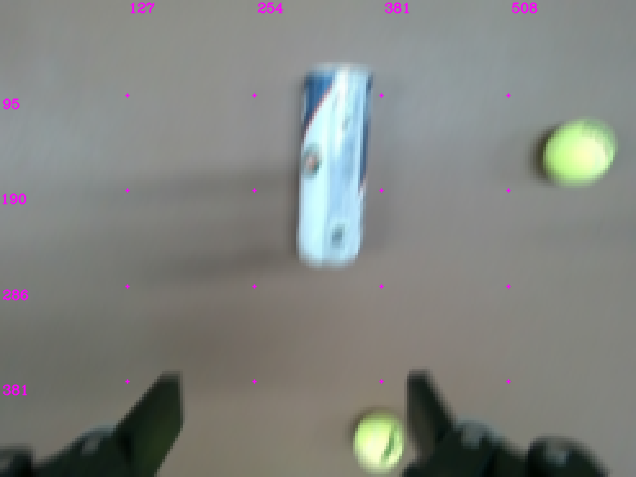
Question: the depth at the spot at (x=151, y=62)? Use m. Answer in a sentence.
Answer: It's about 0.449 m away.

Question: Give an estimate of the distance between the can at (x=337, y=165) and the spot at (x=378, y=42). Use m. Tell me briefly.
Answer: About 0.159 m, straight-line.

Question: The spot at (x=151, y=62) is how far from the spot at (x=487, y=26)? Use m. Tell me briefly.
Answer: Approximately 0.389 m.

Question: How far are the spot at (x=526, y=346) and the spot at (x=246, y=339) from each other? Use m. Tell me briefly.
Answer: Close to 0.393 m.

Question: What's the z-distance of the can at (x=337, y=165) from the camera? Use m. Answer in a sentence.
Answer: It's about 0.408 m away.

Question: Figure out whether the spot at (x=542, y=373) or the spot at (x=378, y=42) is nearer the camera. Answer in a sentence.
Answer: The spot at (x=378, y=42) is nearer.

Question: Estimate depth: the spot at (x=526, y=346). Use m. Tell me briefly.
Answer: Maybe 0.535 m.

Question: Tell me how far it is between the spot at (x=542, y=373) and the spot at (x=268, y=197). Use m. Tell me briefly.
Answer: Best guess: 0.459 m.

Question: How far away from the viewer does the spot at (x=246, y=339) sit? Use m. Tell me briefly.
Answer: Close to 0.543 m.

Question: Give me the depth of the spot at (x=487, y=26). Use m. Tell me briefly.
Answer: Roughly 0.430 m.

